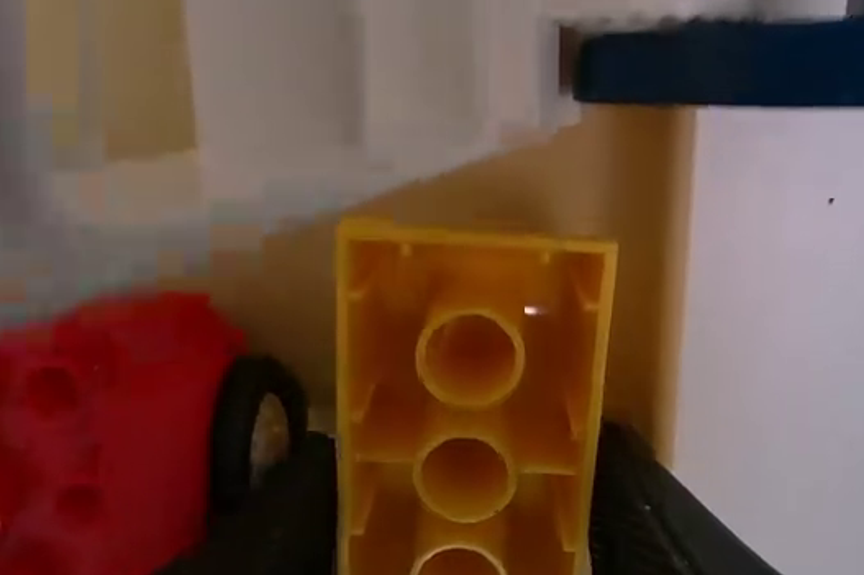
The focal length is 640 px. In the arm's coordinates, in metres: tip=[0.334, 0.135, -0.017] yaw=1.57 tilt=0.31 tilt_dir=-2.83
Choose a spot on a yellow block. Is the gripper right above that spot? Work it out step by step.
Yellow block: pixel (471, 397)
Where the gripper would land: (463, 462)
Error right in the picture ≈ 0.003 m
Error up in the picture ≈ 0.017 m
Picture right, in the arm's axes = (cos(yaw), sin(yaw)) = (cos(1.57), sin(1.57)) = (0.001, 1.000)
Picture up, in the arm's axes = (-sin(yaw), cos(yaw)) = (-1.000, 0.001)
Move = error right × picture right + error up × picture up = 0.003 × (0.001, 1.000) + 0.017 × (-1.000, 0.001) = (-0.017, 0.003) m
Goal = tip + move = (0.334, 0.135) + (-0.017, 0.003) = (0.317, 0.138) m
Length of the move = √((-0.017)² + 0.003²) = 0.017 m
Lined up (within 0.02 m)? 0.017 < 0.02, so yes
